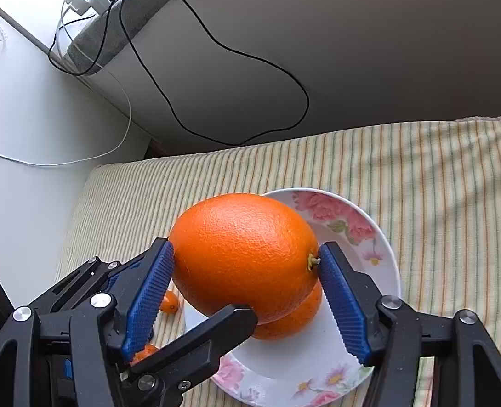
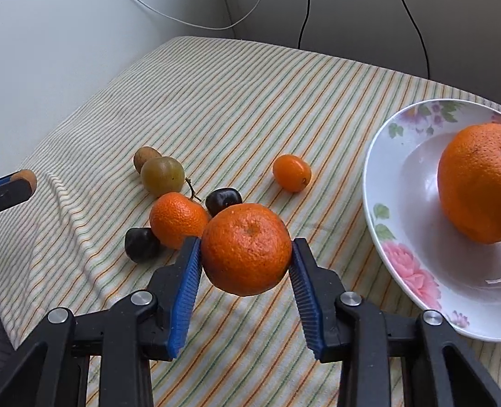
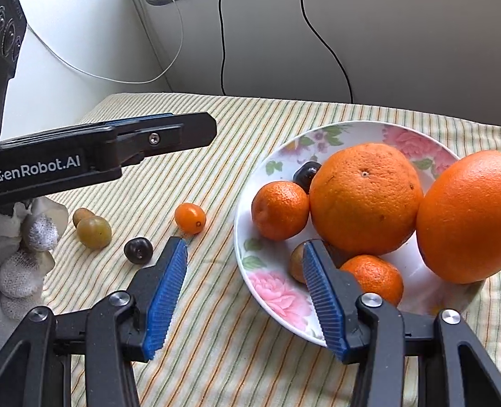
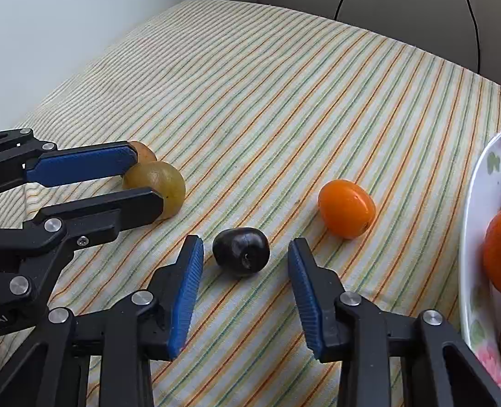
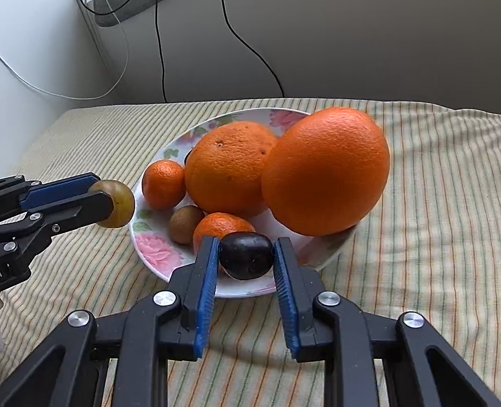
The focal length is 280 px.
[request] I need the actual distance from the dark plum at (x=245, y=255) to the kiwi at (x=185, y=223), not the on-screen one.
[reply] 9 centimeters
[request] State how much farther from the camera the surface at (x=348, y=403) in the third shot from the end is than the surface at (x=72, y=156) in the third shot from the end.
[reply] 4 centimeters
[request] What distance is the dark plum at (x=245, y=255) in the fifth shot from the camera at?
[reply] 11 centimeters
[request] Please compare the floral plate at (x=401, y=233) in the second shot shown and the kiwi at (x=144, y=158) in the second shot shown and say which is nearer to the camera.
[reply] the floral plate
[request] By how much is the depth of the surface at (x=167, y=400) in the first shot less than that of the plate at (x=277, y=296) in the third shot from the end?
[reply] 8 centimeters
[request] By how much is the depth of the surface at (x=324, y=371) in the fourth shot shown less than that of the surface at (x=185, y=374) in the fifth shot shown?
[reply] 5 centimeters
